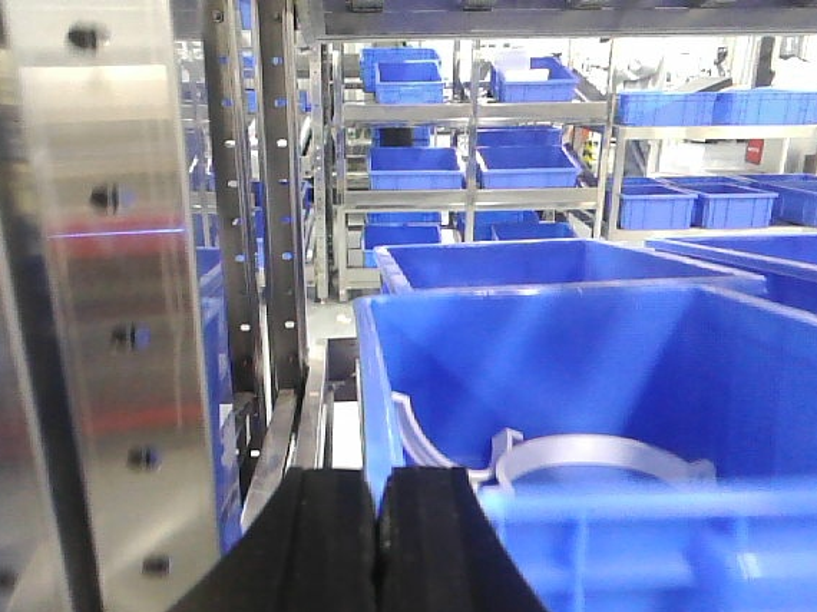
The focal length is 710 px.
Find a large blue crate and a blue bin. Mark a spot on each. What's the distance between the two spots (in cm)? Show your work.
Large blue crate: at (693, 584), depth ≈ 26.0 cm
Blue bin: at (559, 261), depth ≈ 109.1 cm
Difference in the image plane ≈ 25.3 cm
Depth difference = 109.1 - 26.0 = 83.1 cm
Straight-line distance = √(difference in the image plane² + depth difference²) = √(25.3² + 83.1²) = 86.9 cm
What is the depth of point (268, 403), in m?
0.933
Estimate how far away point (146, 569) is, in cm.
28.2
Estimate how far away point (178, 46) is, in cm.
22.3
